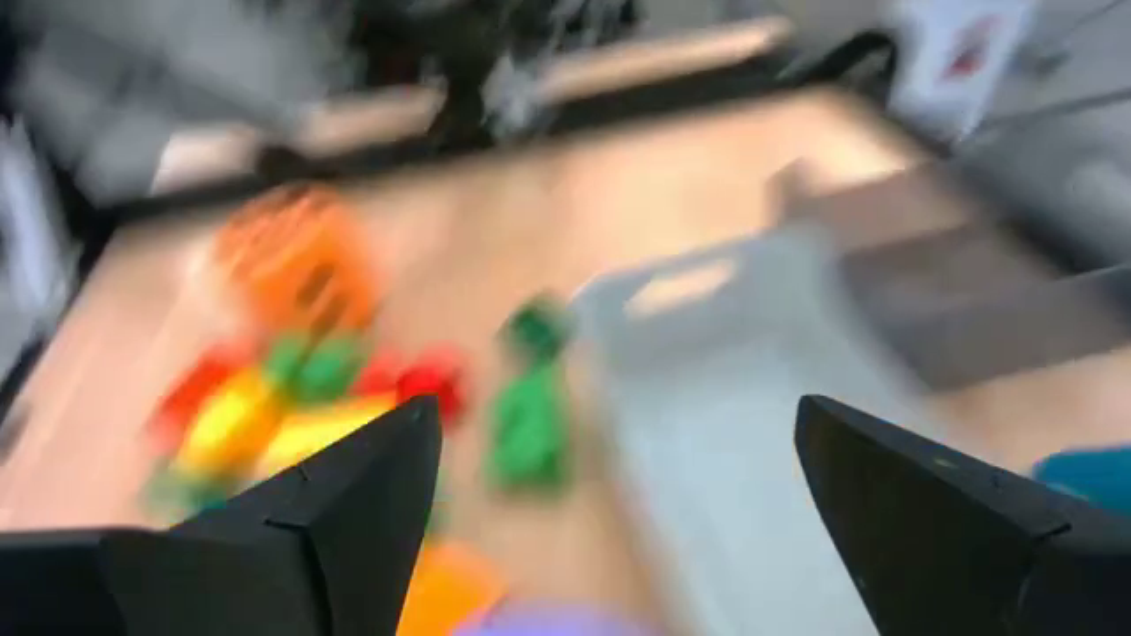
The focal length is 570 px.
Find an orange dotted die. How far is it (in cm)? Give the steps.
Location: (288, 255)
Edges: (243, 295), (360, 241)
Apparent size = √((360 − 243)² + (295 − 241)²) = 129 px
Physical size ≈ 7.9 cm
Distance from the camera = focal length × physical size / apparent size = 570 × 7.9 / 129 = 34.9 cm
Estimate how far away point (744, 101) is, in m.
0.565
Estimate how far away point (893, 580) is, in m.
0.079
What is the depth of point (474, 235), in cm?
46.7
